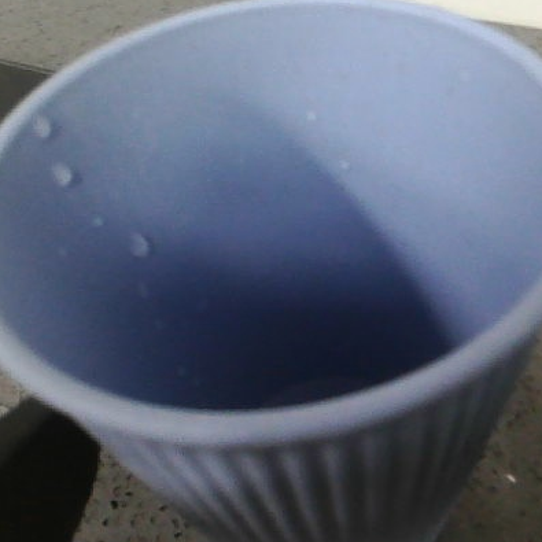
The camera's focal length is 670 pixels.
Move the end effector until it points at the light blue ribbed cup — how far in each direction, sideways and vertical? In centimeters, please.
left: 1 centimetre; up: 2 centimetres

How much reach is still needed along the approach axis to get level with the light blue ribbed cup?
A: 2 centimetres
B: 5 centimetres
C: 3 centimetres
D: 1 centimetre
C

